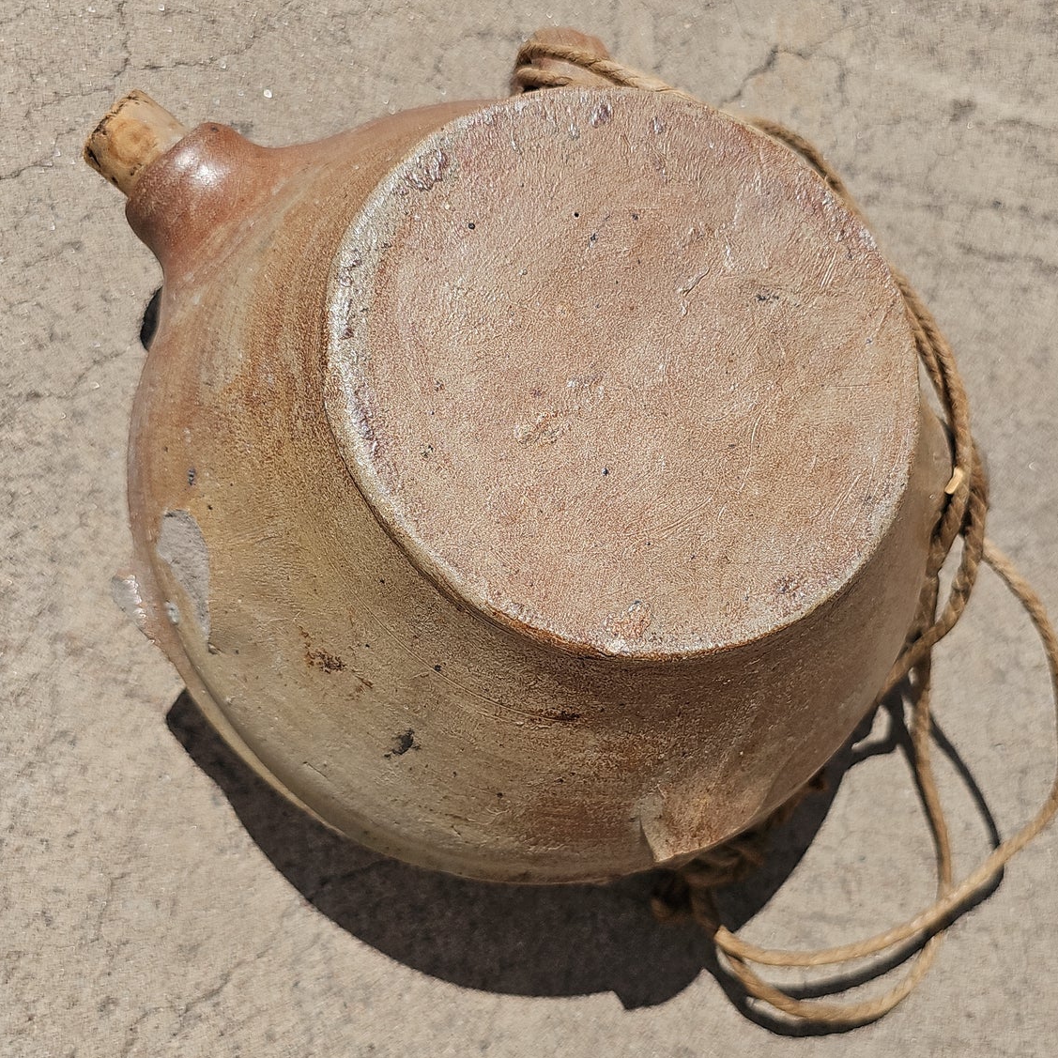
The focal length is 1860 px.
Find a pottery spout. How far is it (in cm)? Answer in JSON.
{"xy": [176, 176], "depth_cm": 55.3}
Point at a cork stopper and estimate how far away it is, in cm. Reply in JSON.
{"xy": [130, 140], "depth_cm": 56.3}
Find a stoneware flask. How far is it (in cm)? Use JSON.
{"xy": [521, 470], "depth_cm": 48.4}
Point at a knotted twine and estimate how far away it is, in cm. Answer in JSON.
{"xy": [908, 665], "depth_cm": 63.9}
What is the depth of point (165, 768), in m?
0.666
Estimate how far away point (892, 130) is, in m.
0.752
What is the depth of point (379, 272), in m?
0.485
